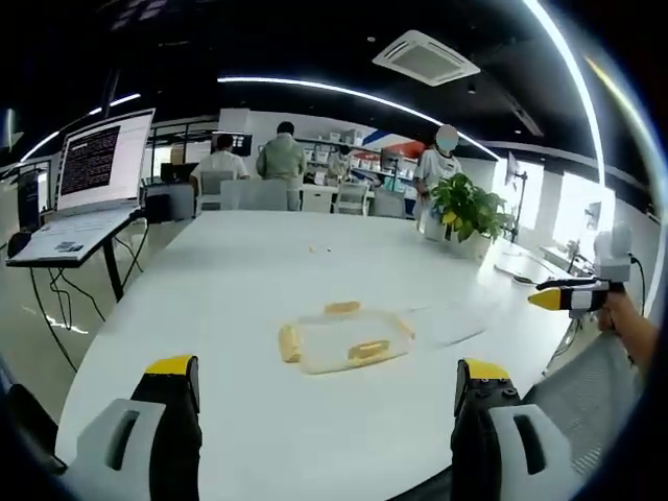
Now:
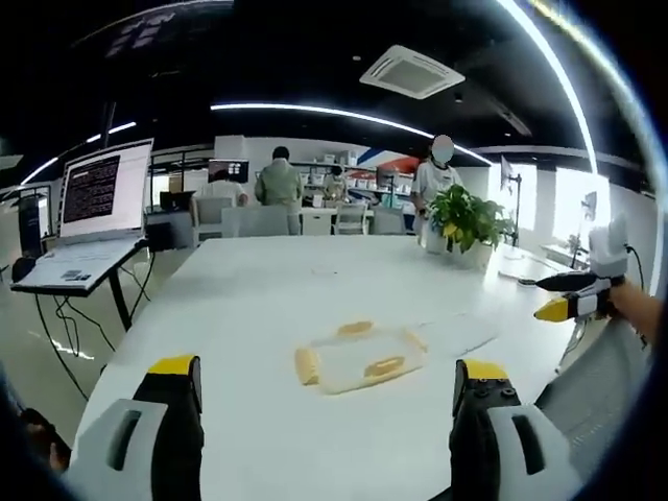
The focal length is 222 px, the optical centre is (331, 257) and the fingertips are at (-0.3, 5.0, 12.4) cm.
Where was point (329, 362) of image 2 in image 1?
[313, 341]
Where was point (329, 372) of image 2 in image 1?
[312, 352]
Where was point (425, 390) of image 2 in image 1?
[411, 378]
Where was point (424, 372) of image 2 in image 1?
[409, 358]
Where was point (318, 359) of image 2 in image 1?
[301, 338]
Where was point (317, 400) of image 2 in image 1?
[299, 379]
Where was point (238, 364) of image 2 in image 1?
[223, 339]
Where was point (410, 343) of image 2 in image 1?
[397, 328]
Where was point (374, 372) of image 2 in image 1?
[358, 354]
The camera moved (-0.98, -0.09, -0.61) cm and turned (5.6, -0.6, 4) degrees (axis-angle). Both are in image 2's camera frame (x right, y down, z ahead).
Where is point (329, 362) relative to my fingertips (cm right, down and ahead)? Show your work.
Same point in image 1: (313, 341)
Lens distortion: small
Corrected for the turn = (313, 341) rotated by (-5.6, 0.6, -4) degrees = (322, 368)
Parallax in x = 322 - 329 = -7 px, too small to triangulate
Depth ≈ 29.3 cm
Right of the camera ≈ -0.3 cm
Down from the camera ≈ 15.0 cm
Offset = (right, down, depth) - fingertips = (-0.3, 15.0, 29.3) - (-0.3, 5.0, 12.4) = (0.0, 10.0, 16.9) cm
Between the fingers? no
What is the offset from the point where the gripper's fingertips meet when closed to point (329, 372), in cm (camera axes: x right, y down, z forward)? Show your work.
Same point in image 1: (312, 352)
Lens distortion: small
Corrected for the turn = (312, 352) rotated by (-5.6, 0.6, -4) degrees = (321, 380)
Parallax in x = 321 - 329 = -8 px, too small to triangulate
Depth ≈ 27.4 cm
Right of the camera ≈ -0.3 cm
Down from the camera ≈ 15.6 cm
Offset = (right, down, depth) - fingertips = (-0.3, 15.6, 27.4) - (-0.3, 5.0, 12.4) = (0.0, 10.6, 15.0) cm
Between the fingers? no
